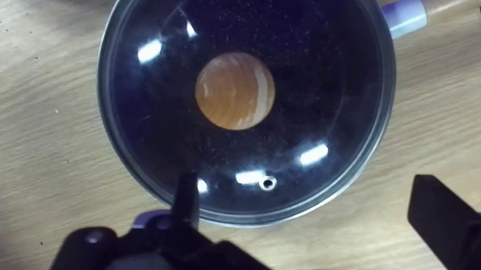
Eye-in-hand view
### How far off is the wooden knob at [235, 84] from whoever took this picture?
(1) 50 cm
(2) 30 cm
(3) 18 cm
(3)

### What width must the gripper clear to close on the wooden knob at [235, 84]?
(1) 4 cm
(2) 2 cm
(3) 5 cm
(1)

